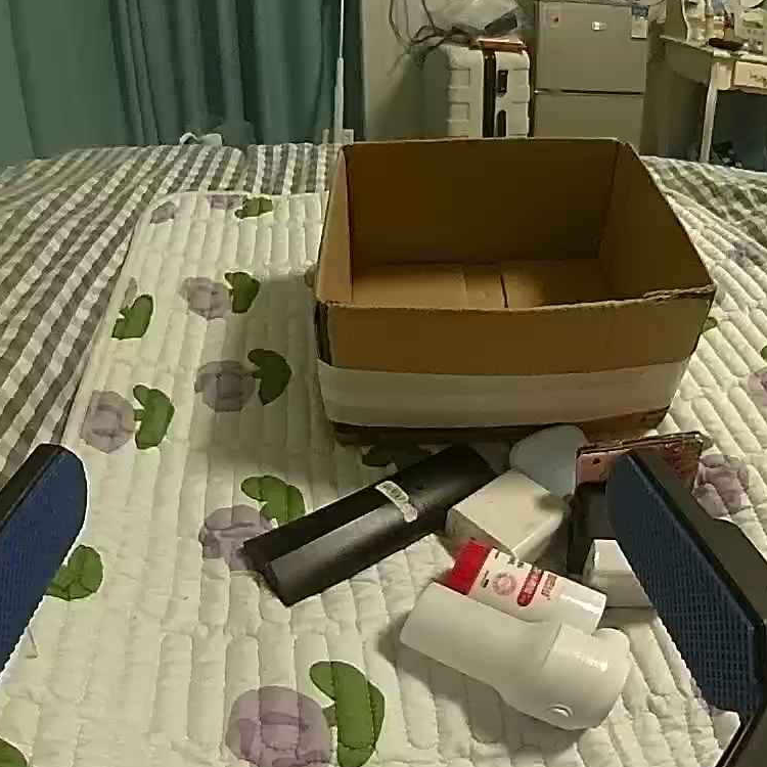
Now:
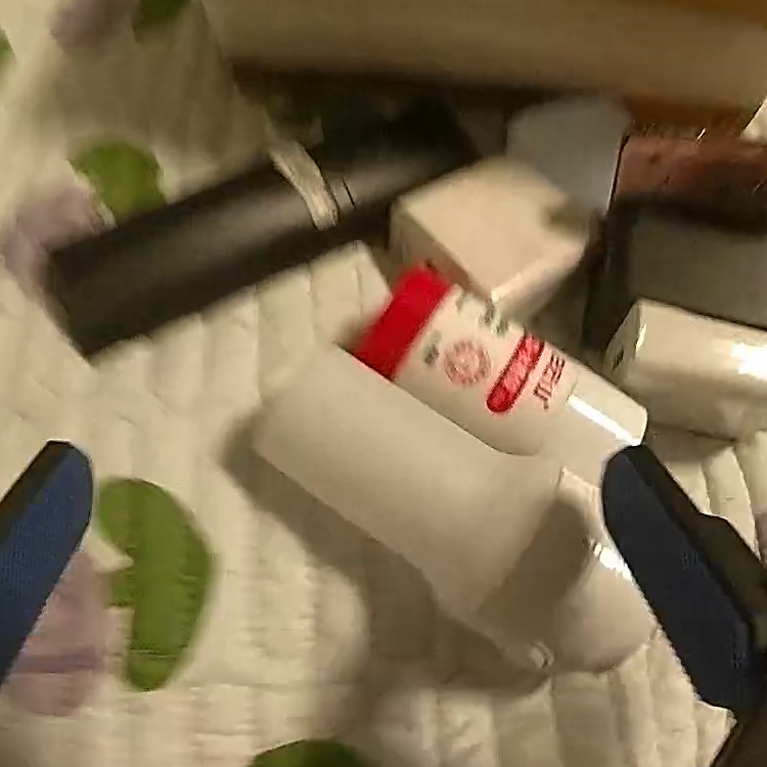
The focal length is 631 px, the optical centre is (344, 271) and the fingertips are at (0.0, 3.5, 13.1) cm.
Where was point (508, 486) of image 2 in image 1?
[535, 638]
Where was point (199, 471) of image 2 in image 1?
[366, 655]
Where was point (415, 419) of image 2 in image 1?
[481, 613]
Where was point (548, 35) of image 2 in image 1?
[529, 399]
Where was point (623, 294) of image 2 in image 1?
[586, 539]
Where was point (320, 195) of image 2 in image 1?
[407, 505]
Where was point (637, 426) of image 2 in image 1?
[600, 604]
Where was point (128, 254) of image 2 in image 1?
[301, 544]
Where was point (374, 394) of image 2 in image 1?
[458, 603]
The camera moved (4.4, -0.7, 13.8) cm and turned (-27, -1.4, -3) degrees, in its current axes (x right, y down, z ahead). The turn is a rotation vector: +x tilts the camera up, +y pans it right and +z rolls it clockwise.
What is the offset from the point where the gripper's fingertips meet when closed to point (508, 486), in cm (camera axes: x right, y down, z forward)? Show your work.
In image 1: (535, 638)
Lens distortion: too large to triangulate
Estimated depth ≈ 12.3 cm
Right of the camera ≈ 3.4 cm
Down from the camera ≈ 4.5 cm
Offset = (right, down, depth) - fingertips = (3.4, 4.5, 12.3) - (0.0, 3.5, 13.1) = (3.4, 1.0, -0.8) cm
If I closed now, would that point be between the fingertips? maybe
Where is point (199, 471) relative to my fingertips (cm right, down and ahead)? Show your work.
In image 1: (366, 655)
Lens distortion: large, but it mostly cancels out here
Without the rotation = (366, 655) rotated by (27, 1.4, 3) degrees = (367, 320)
Parallax in x = 367 - 199 = 168 px
Pixels from centre = 367 - 344 = 23 px
Depth = (focal length * move right - pixels from centre * move ahead) / parallax = (631 * 4.4 - 23 * 13.8) / 168 = (2776.4 - 317.4) / 168 = 2459 / 168 = 14.6 cm
Right of the camera ≈ -3.5 cm
Down from the camera ≈ 4.9 cm
Offset = (right, down, depth) - fingertips = (-3.5, 4.9, 14.6) - (0.0, 3.5, 13.1) = (-3.5, 1.4, 1.5) cm
If I closed now, would that point be between the fingertips? no
